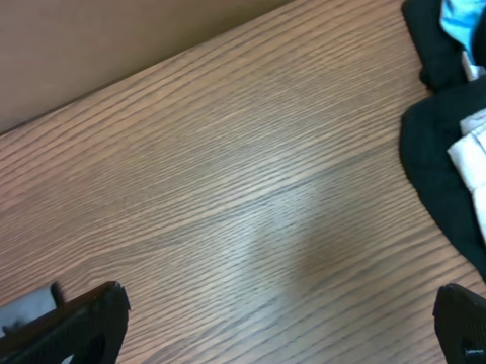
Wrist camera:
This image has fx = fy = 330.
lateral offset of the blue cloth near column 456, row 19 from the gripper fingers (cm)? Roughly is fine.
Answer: Right: 15 centimeters
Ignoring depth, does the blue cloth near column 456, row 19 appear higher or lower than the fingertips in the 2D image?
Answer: Higher
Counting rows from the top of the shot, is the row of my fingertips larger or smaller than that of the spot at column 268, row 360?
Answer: Smaller
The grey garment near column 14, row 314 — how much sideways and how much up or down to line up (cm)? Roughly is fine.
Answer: Left: 25 centimeters; down: 17 centimeters
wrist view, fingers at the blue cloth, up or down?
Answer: Up
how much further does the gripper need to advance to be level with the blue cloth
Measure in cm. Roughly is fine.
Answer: 25 centimeters
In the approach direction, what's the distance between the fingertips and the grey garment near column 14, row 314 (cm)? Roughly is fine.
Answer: 15 centimeters
